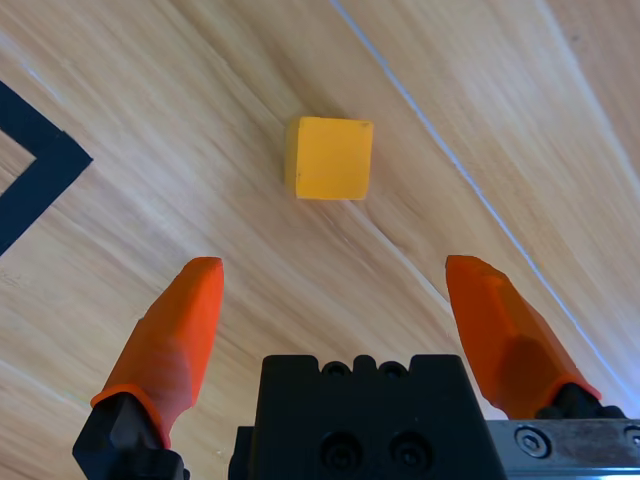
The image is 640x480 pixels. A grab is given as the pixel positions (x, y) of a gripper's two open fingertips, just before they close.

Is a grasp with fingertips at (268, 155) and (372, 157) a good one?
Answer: Yes

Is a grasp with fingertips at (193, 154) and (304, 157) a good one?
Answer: No

